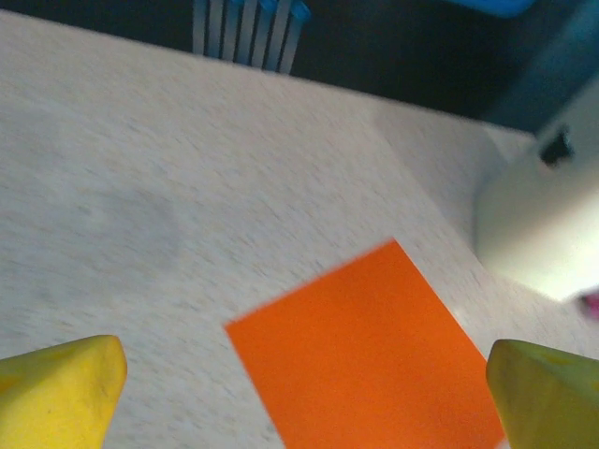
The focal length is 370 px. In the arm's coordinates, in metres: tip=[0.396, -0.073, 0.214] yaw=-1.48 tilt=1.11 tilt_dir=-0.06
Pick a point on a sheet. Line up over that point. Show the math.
Sheet: pixel (374, 355)
Spot straight below the gripper: (224, 432)
Gap right in the image: about 0.119 m
Gap up in the image: about 0.061 m
Image right, in the arm's axes = (cos(yaw), sin(yaw)) = (cos(-1.48), sin(-1.48)) = (0.091, -0.996)
Image up, in the arm's axes = (-sin(yaw), cos(yaw)) = (0.996, 0.091)
Move = gap right * image right + gap up * image up = 0.119 * (0.091, -0.996) + 0.061 * (0.996, 0.091) = (0.072, -0.113) m
Target = tip + move = (0.396, -0.073) + (0.072, -0.113) = (0.468, -0.186) m
Length of the move = sqrt(0.072^2 + (-0.113)^2) = 0.134 m
Lined up to begin with (within 0.02 m)? 0.134 >= 0.02, so no
